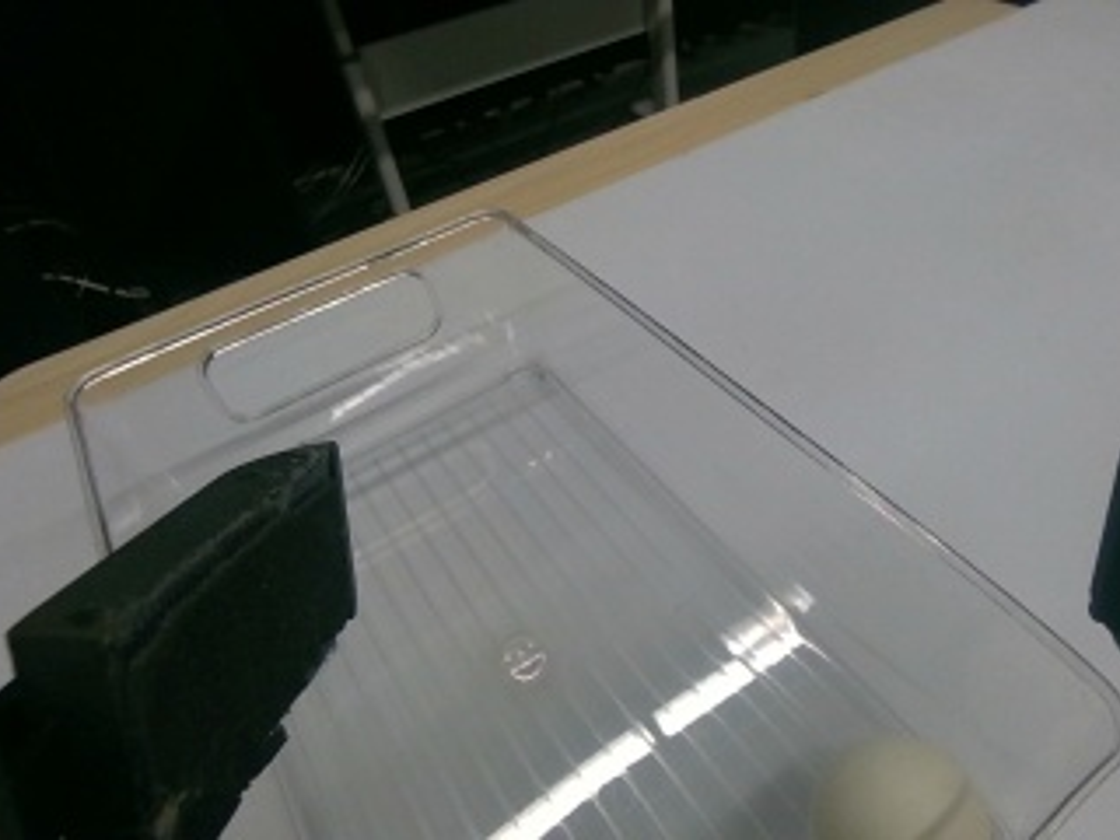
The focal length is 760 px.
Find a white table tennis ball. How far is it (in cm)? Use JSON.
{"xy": [894, 796], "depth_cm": 16.6}
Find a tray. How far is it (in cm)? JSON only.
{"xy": [666, 617], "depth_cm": 24.7}
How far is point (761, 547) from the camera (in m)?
0.264
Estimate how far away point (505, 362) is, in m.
0.342
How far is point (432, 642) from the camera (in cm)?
24.8
